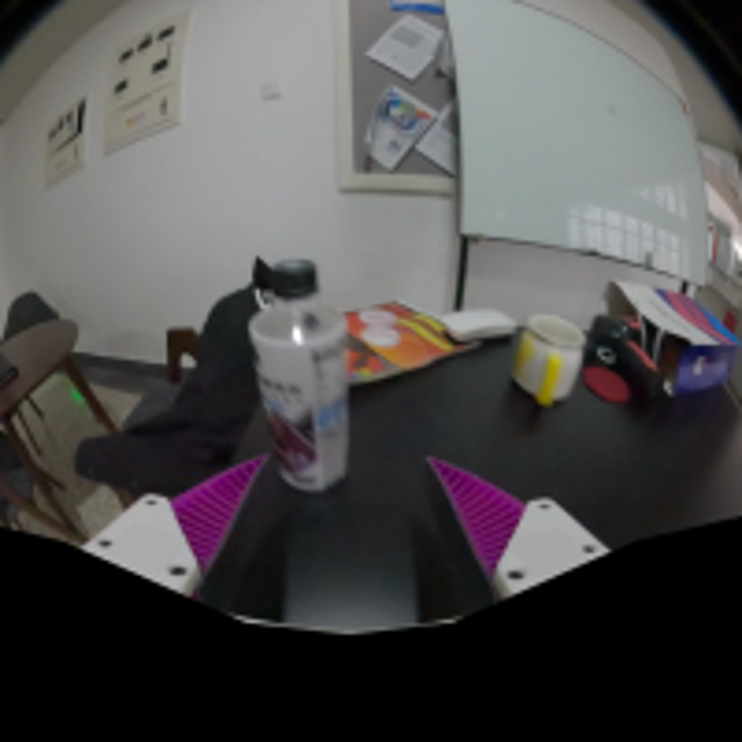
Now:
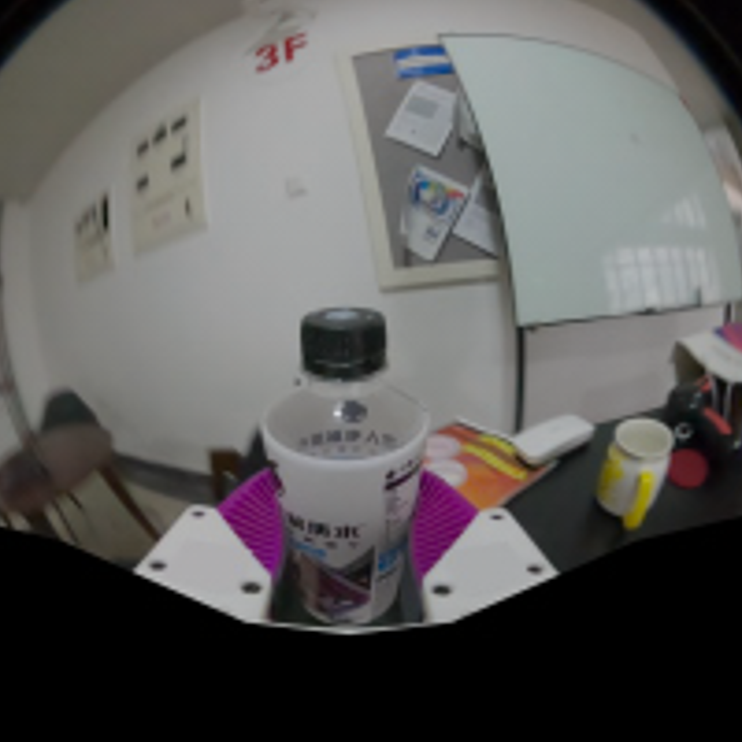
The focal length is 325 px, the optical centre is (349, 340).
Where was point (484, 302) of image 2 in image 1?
[435, 213]
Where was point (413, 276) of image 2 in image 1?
[371, 181]
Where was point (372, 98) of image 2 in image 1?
[361, 23]
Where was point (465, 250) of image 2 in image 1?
[424, 165]
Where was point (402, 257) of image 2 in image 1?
[363, 163]
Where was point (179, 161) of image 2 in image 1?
[161, 65]
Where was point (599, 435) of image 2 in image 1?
[520, 334]
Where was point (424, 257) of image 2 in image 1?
[384, 166]
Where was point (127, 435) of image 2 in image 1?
[86, 333]
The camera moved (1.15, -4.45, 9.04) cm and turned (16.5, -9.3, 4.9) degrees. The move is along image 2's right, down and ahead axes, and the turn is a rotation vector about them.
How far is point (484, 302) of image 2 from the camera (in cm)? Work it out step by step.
Same point in image 1: (435, 213)
Lens distortion: too large to triangulate
Depth ≈ 107.9 cm
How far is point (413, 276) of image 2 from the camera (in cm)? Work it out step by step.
Same point in image 1: (371, 181)
Lens distortion: too large to triangulate
Depth ≈ 110.8 cm
